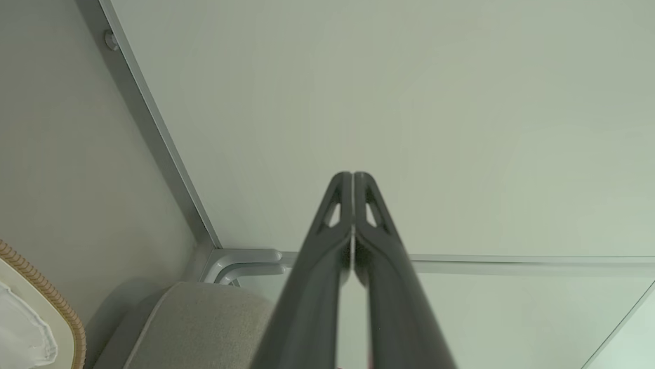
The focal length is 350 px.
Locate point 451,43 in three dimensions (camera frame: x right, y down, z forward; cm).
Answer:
(18.9, -21.5, 50.1)

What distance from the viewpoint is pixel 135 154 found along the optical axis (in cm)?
70.9

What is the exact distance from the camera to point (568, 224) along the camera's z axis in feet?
2.31

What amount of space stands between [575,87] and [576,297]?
597mm

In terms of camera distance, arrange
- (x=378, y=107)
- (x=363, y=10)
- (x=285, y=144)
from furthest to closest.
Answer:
1. (x=285, y=144)
2. (x=378, y=107)
3. (x=363, y=10)

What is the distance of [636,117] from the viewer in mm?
525

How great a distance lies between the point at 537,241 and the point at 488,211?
15.3cm

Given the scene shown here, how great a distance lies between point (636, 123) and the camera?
53.3cm

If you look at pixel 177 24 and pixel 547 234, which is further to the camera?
pixel 547 234

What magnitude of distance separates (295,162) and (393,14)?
33.7cm

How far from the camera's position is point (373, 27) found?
0.51m

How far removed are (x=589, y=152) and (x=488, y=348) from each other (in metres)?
0.73

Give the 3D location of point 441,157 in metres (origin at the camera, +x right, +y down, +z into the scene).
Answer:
(0.218, -0.052, 0.643)

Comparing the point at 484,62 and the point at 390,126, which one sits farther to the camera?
the point at 390,126

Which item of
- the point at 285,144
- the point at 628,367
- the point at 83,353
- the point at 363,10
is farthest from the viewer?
the point at 628,367

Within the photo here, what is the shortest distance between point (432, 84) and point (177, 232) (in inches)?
26.65

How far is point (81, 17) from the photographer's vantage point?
566 mm

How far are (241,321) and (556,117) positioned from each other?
64.2 cm

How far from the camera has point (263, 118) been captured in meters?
0.64

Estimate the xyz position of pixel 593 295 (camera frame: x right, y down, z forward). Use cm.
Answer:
(66.5, 27.9, 82.7)

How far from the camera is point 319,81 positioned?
577 millimetres

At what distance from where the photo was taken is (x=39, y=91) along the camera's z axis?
1.647 ft

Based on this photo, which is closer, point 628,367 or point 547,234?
point 547,234
